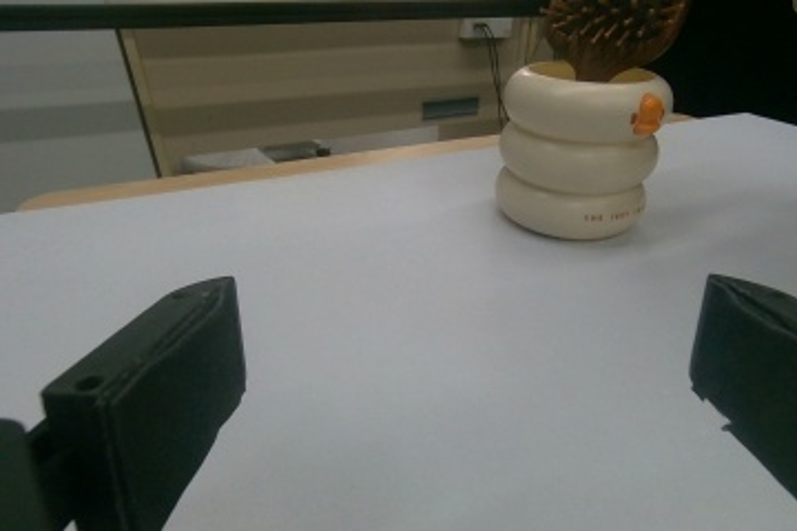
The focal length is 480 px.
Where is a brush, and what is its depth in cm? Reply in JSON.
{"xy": [612, 36], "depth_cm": 28.7}
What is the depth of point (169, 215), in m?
0.34
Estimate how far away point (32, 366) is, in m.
0.21
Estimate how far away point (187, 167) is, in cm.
135.0
